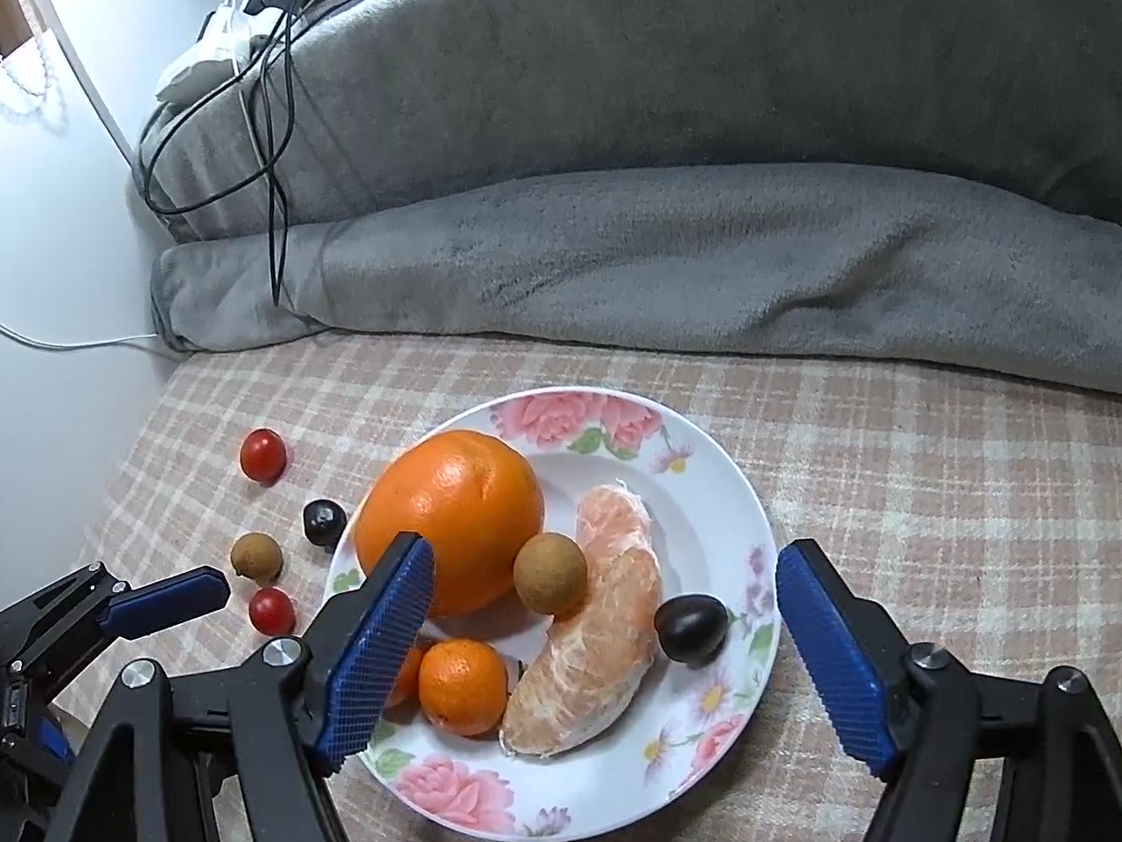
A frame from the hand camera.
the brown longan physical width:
0.025 m
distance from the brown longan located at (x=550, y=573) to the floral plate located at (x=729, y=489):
0.068 m
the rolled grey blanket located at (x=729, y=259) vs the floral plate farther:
the rolled grey blanket
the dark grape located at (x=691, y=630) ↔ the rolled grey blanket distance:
0.166 m
